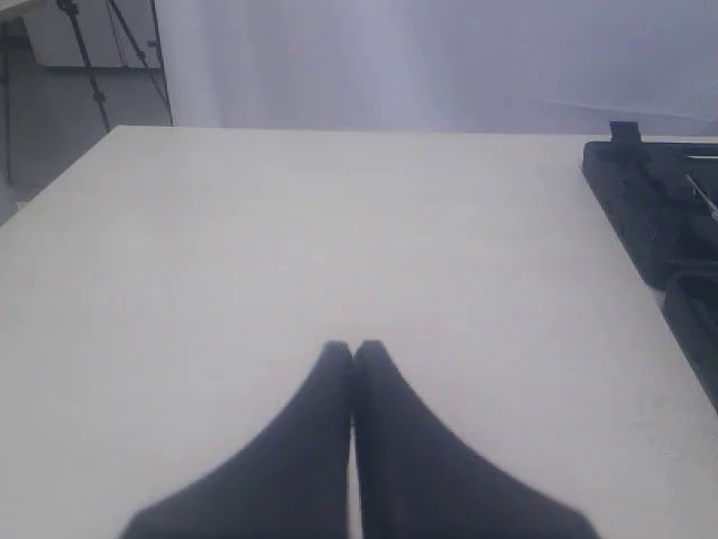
### camera to the spot at x=404, y=176 distance pls
Roughly is fine. Tell me briefly.
Roughly 575 mm.

### Which object lies further away from the lens, the spot at x=36, y=60 or the spot at x=632, y=292? Tell me briefly.
I'd go with the spot at x=36, y=60.

### The spot at x=707, y=43 or the spot at x=301, y=216, which one's closer? Tell me briefly.
The spot at x=301, y=216, I think.

